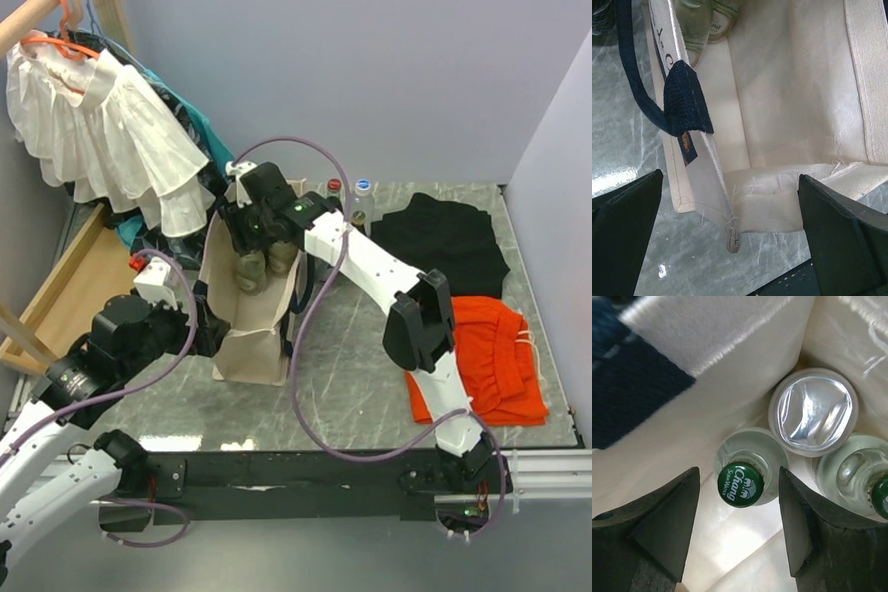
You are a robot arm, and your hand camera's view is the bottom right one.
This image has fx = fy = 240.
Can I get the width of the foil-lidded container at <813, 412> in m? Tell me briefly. Looks like 0.053 metres.
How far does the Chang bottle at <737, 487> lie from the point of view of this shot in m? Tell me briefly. 0.136 metres.
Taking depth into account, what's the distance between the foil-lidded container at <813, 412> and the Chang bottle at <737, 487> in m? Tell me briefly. My estimate is 0.064 metres.
